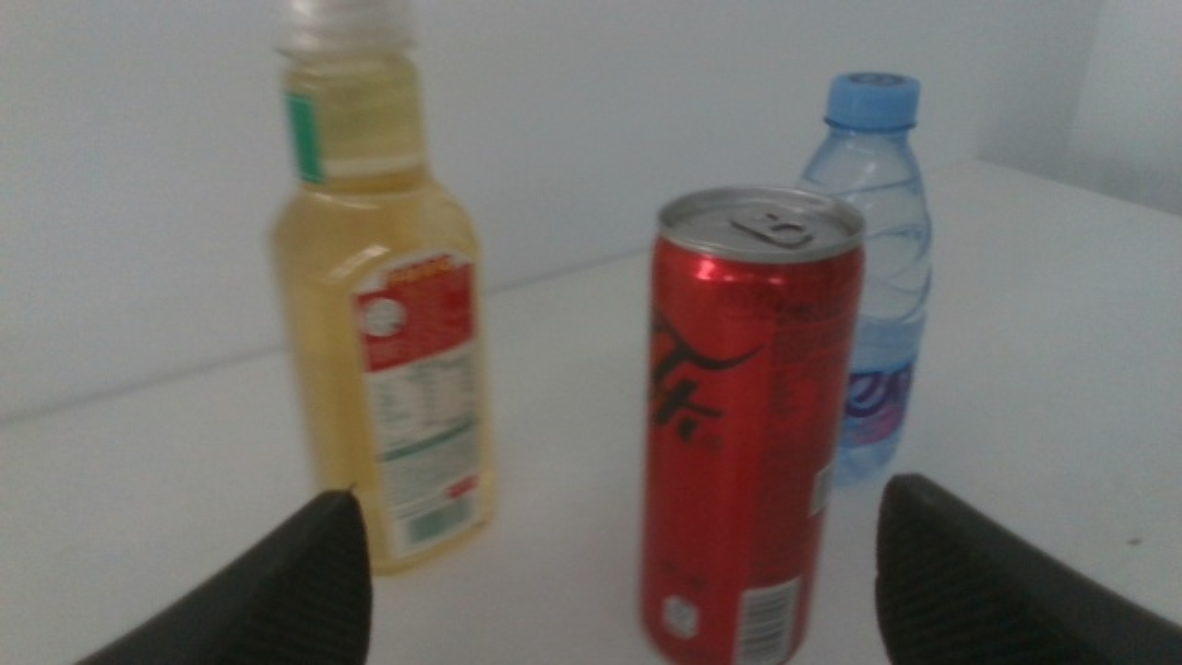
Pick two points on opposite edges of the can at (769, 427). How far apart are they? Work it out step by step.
Real size ≈ 5.2 cm
Opposite edges: (647, 423), (838, 430)
Apparent size = √((838 - 647)² + (430 - 423)²) = 191 px
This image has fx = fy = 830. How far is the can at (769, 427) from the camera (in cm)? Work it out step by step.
Depth = focal length × real size / apparent size = 830 × 5.2 / 191 = 22.6 cm
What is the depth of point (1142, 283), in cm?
53.3
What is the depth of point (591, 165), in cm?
53.8
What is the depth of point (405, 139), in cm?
26.0
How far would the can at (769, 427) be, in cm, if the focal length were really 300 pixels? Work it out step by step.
Depth = focal length × real size / apparent size = 300 × 5.2 / 191 = 8.2 cm
